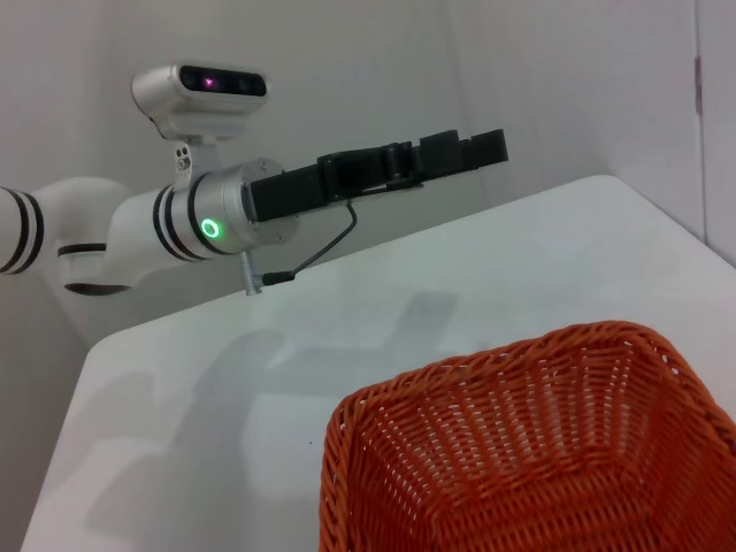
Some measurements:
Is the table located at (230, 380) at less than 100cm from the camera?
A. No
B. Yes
B
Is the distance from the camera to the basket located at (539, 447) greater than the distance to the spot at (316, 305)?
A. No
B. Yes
A
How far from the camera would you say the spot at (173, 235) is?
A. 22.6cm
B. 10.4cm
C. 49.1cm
C
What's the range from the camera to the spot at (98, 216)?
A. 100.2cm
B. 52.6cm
B
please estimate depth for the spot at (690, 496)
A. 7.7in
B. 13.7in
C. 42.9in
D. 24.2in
B
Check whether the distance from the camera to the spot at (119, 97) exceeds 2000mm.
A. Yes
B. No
B
